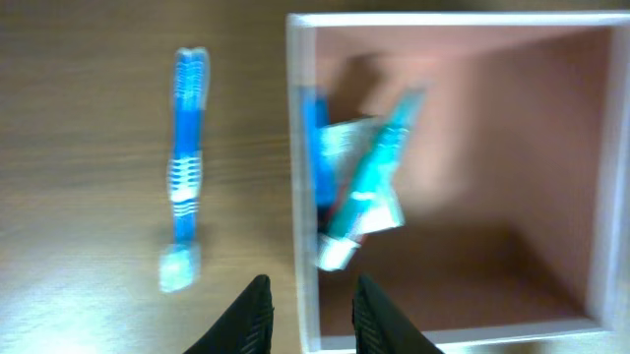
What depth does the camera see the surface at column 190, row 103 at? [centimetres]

25.3

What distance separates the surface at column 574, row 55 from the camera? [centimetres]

21.9

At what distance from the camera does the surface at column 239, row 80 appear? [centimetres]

25.4

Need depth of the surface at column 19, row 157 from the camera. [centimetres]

25.1

